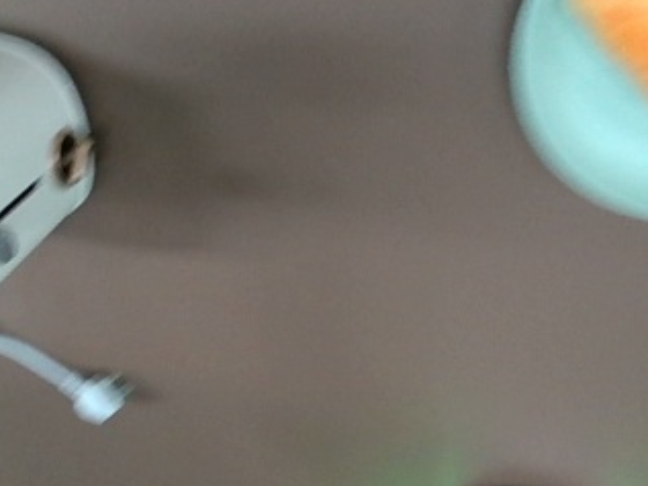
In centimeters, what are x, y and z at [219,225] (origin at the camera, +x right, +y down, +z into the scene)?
(-7.4, -1.2, 56.5)

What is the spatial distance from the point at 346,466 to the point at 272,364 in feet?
0.406

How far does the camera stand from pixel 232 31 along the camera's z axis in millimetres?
481

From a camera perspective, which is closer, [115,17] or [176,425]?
[115,17]

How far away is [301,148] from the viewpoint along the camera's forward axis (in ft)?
1.682

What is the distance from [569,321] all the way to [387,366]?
5.58 inches

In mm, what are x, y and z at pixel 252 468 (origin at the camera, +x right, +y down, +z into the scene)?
(-65, 205, 714)

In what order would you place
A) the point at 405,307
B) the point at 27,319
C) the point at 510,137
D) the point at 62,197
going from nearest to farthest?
the point at 510,137, the point at 62,197, the point at 405,307, the point at 27,319

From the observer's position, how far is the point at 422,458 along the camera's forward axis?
65.1cm

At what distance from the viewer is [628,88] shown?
42.8 centimetres

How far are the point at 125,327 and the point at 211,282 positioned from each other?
0.102m

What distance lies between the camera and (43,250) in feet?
2.038

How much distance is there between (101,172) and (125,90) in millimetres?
72

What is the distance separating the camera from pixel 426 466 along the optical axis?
2.148 feet

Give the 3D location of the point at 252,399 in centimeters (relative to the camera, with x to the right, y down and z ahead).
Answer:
(-6.0, 13.1, 66.1)

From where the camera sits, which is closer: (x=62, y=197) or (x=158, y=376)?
(x=62, y=197)

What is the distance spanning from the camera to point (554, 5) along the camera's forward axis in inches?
16.27

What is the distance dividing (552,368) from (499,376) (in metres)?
0.039

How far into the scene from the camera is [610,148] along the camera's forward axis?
448mm

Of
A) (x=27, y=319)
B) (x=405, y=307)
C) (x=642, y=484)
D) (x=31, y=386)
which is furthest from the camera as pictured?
(x=31, y=386)

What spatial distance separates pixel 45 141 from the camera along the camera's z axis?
19.42 inches

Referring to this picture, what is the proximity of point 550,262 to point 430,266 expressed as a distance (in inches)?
3.15

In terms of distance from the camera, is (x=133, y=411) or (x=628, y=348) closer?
(x=628, y=348)
